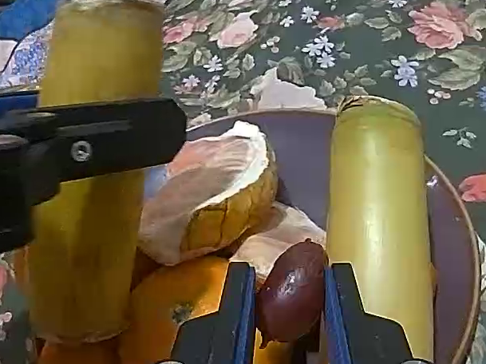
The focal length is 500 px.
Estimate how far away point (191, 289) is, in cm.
15.7
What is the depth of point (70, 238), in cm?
13.0
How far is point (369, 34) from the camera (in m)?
0.343
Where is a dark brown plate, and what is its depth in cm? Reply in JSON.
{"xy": [299, 137], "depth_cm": 25.4}
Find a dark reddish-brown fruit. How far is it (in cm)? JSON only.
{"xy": [290, 299], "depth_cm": 11.4}
